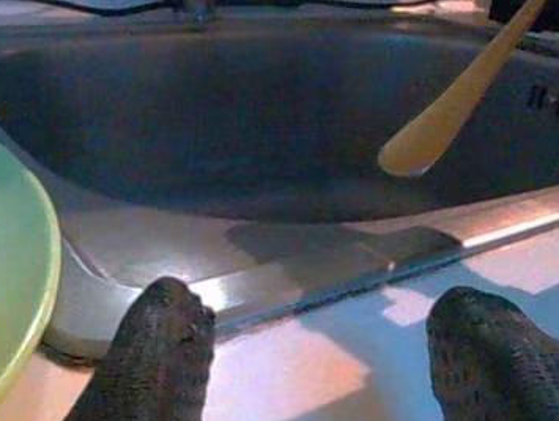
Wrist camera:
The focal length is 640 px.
range to the spoon handle seen at <463, 82>: 217 mm
measured depth of the surface at <389, 353>: 152 mm
the surface at <262, 182> camera distance: 590 mm
the spoon handle seen at <463, 82> / the surface at <221, 273> distance: 106 mm
depth gap the surface at <221, 273> vs the surface at <2, 289>: 32 mm
camera-to-surface at <471, 275> distance: 189 mm
the surface at <414, 0> depth estimate: 755 mm
the surface at <449, 256> range from camera: 194 mm
